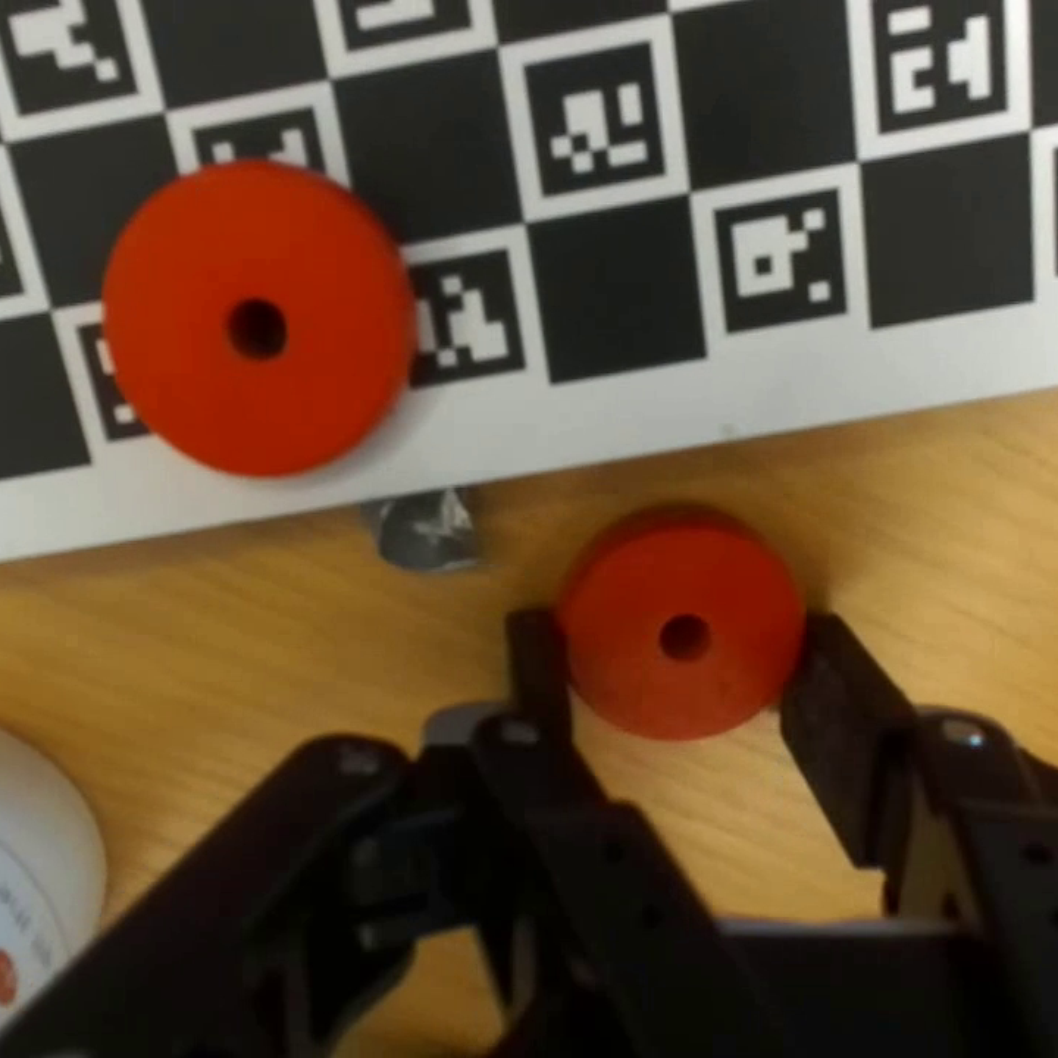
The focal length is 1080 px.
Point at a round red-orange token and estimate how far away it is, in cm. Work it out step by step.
Pixel: (259, 291)
Edge pixels: (260, 162), (260, 476)
Size in the image = 476 - 162 = 314 px
Real size ≈ 3.6 cm
Depth = focal length × real size / size in the image = 1080 × 3.6 / 314 = 12.4 cm
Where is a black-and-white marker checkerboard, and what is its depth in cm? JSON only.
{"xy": [767, 215], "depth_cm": 12.9}
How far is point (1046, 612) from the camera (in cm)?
16.9
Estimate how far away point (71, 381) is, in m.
0.137
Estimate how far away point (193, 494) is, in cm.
14.1
